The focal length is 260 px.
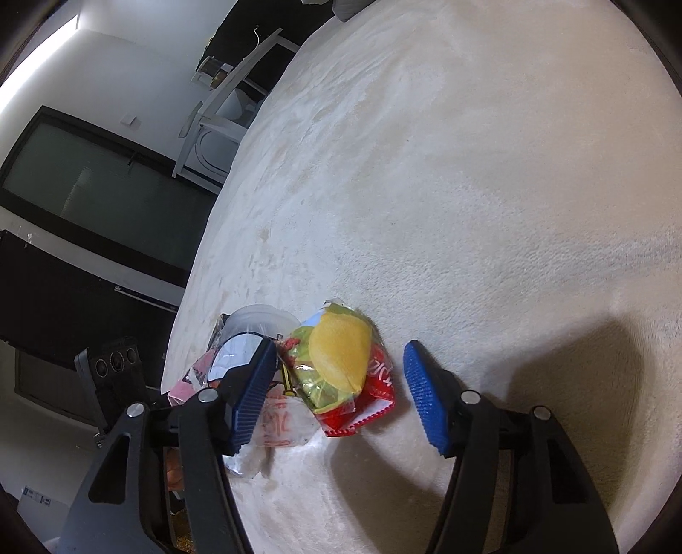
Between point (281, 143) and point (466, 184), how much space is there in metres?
0.364

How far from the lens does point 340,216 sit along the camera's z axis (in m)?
0.185

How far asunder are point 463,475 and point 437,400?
0.030m

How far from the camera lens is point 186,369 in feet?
1.194

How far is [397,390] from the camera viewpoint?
0.113 metres

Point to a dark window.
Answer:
(107, 179)

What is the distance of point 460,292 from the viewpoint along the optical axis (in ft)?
0.342

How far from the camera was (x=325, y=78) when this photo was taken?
1.240 ft

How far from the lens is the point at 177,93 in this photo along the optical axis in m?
1.233

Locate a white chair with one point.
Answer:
(226,115)

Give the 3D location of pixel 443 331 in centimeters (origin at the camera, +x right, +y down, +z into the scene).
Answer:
(4.6, 2.1, 10.6)

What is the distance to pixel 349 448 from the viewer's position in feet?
0.392

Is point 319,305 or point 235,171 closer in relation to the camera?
point 319,305

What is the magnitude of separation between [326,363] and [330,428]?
0.093 feet

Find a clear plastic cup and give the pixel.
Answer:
(260,324)

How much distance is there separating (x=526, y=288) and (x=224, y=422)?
0.116 meters

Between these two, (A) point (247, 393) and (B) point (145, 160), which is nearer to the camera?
(A) point (247, 393)

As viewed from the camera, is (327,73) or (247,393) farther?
(327,73)

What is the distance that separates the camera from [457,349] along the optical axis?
3.88 inches

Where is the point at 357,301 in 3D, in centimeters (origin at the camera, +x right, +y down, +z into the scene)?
(1.2, 1.1, 15.0)
